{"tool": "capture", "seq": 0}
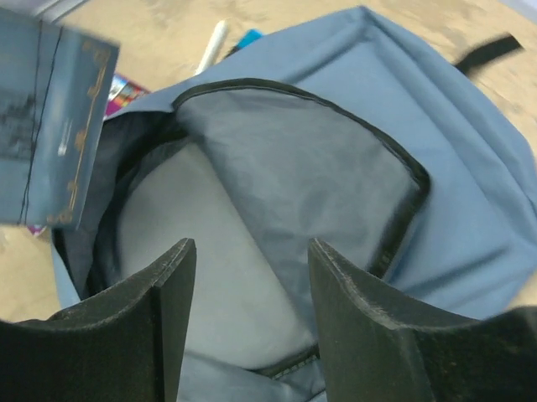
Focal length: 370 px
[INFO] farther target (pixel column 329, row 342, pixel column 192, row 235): pixel column 192, row 235
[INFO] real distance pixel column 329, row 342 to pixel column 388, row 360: 1.9 in
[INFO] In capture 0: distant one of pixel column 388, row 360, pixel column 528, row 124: pixel column 528, row 124
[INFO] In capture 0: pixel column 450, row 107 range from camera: 13.4 in
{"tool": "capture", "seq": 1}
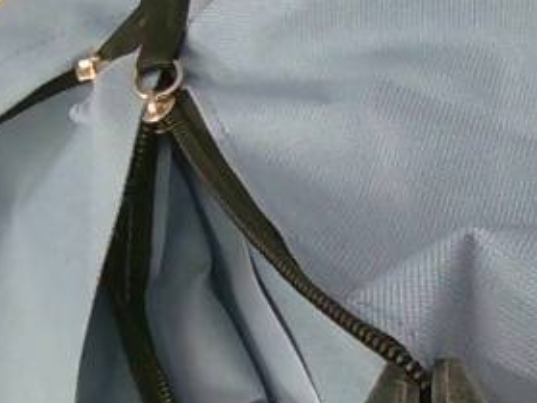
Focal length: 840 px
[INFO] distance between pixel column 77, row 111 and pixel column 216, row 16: 2.2 in
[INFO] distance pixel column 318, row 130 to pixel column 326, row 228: 1.0 in
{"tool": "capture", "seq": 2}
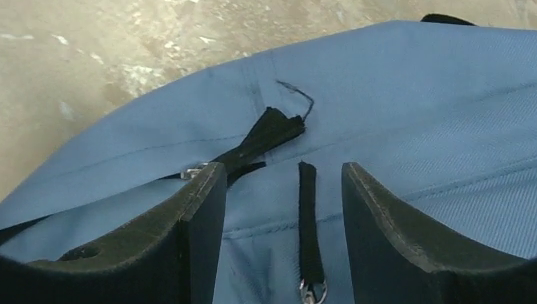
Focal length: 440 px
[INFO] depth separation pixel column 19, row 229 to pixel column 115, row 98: 2.9 in
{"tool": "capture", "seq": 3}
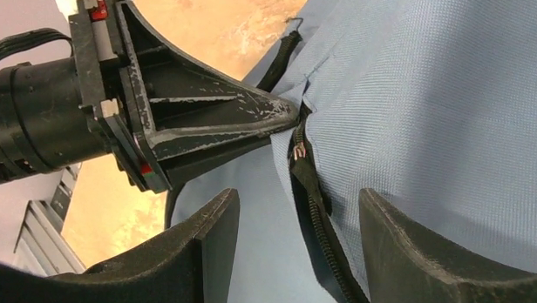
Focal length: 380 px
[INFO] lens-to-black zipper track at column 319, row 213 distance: 6.6 in
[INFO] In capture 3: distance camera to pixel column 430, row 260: 3.0 in
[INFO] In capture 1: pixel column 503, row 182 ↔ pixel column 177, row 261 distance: 3.8 in
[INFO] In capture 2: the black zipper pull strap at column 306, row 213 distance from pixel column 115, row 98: 5.9 in
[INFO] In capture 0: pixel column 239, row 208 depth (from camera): 13.5 in
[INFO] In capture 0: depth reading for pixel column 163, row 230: 14.3 in
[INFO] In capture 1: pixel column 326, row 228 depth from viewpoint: 8.5 in
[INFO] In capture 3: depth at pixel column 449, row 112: 5.8 in
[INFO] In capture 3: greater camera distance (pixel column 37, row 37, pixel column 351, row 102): pixel column 37, row 37
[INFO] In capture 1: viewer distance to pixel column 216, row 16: 9.4 in
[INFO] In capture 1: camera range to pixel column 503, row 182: 8.3 in
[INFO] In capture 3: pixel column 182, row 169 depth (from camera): 8.5 in
